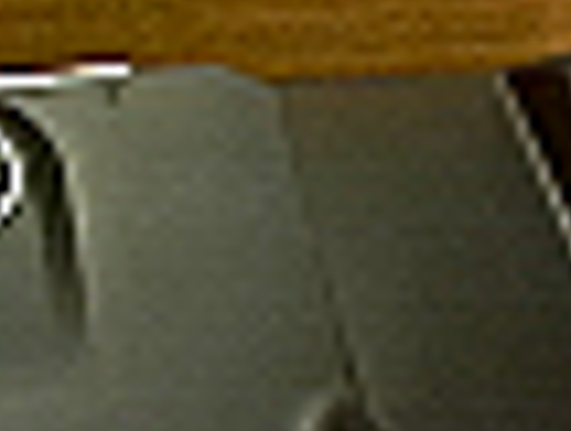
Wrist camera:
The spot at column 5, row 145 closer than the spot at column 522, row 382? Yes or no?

yes

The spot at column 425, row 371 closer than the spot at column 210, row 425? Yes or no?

no

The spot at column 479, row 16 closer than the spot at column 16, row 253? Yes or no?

no

